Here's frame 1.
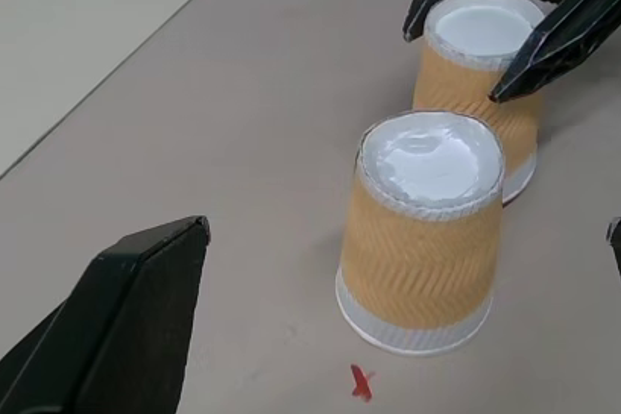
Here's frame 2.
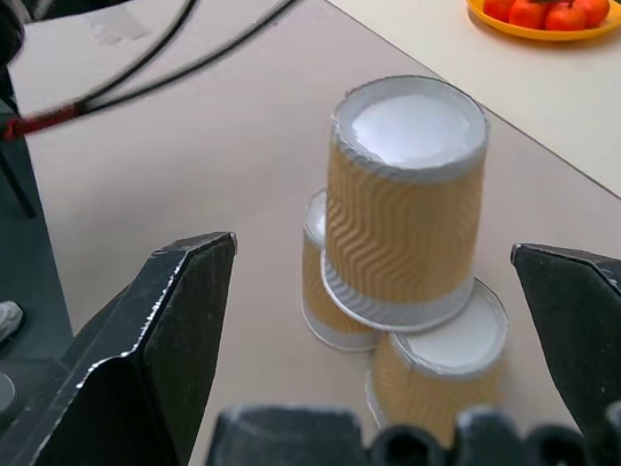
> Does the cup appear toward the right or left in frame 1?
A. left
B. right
B.
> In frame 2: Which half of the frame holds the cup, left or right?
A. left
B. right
B.
